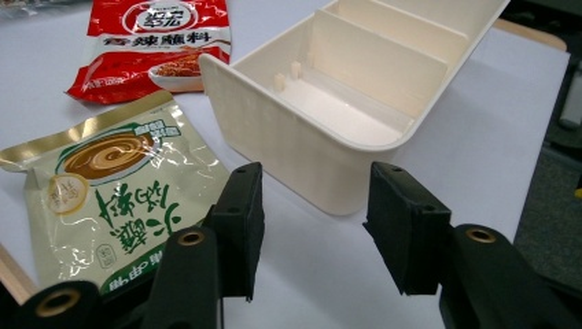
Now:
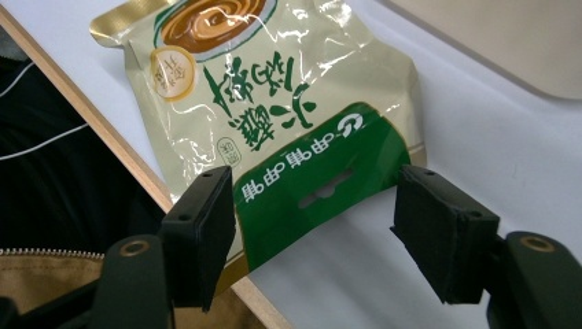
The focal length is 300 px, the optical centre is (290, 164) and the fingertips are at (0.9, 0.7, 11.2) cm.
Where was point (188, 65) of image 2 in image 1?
[83, 187]
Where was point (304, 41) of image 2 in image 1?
[178, 174]
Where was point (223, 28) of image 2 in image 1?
[117, 162]
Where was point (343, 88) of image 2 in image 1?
[202, 207]
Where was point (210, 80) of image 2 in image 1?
[99, 199]
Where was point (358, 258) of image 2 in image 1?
out of view
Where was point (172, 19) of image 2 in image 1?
[75, 154]
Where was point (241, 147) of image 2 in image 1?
[118, 251]
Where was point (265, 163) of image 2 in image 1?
[133, 263]
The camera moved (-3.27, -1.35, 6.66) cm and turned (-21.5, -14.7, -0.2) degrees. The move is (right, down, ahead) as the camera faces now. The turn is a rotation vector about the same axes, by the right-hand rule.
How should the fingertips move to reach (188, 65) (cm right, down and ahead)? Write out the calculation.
In image 1: (83, 187)
Lens distortion: small, but the shift is too small to rely on once the turn is undone
Estimated depth ≈ 15.7 cm
Right of the camera = (x - centre x) · depth / focal length = (188 - 290) · 15.7 / 300 = -5.3 cm
Down from the camera = (y - centre y) · depth / focal length = (65 - 164) · 15.7 / 300 = -5.2 cm
From the fingertips = (right, down, depth) - fingertips = (-5.3, -5.2, 15.7) - (0.9, 0.7, 11.2) = (-6.2, -5.9, 4.5) cm
Between the fingers? no
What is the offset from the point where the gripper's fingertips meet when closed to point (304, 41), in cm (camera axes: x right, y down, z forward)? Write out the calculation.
In image 1: (178, 174)
Lens distortion: small
Without the rotation = (178, 174) rotated by (21.5, 14.7, 0.2) degrees = (257, 59)
Parallax in x = 257 - 304 = -47 px
Pixels from centre = 257 - 290 = -33 px
Depth = (focal length · move right - pixels from centre · move ahead) / parallax = (300 · (-3.27) - (-33) · 6.66) / (-47) = (-981 - (-219.78)) / (-47) = -761.22 / (-47) = 16.2 cm
Right of the camera = (x - centre x) · depth / focal length = (304 - 290) · 16.2 / 300 = 0.8 cm
Down from the camera = (y - centre y) · depth / focal length = (41 - 164) · 16.2 / 300 = -6.6 cm
From the fingertips = (right, down, depth) - fingertips = (0.8, -6.6, 16.2) - (0.9, 0.7, 11.2) = (-0.1, -7.3, 5.0) cm
Between the fingers? no
